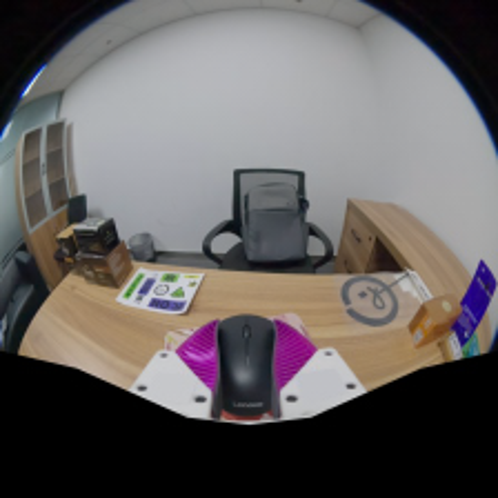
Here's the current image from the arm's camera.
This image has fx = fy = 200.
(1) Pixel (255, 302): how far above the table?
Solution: 0.0 cm
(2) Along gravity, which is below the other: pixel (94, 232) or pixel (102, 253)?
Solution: pixel (102, 253)
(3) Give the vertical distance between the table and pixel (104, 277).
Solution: 3.7 cm
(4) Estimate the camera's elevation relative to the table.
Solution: 30.2 cm
